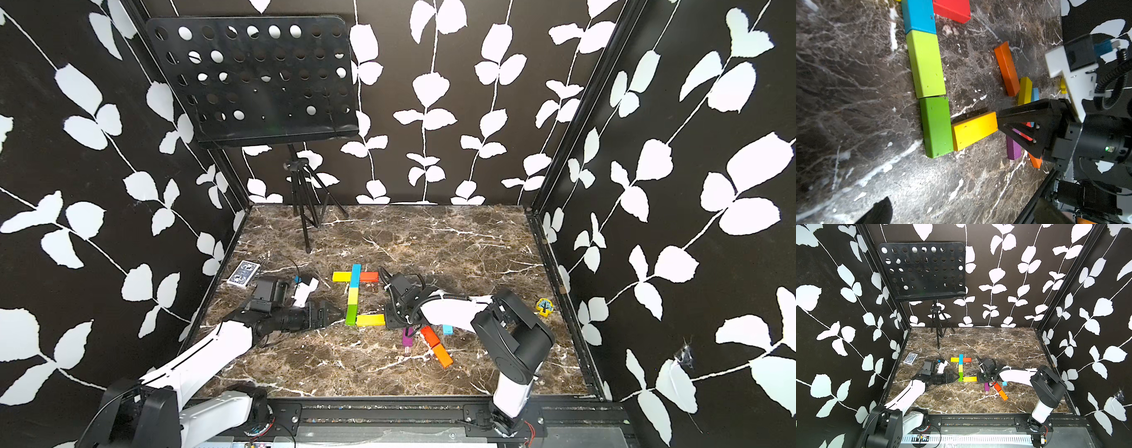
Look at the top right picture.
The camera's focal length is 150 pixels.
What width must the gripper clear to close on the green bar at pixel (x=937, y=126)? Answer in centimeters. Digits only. 3.2
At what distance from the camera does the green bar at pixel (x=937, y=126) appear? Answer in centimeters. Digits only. 15.9
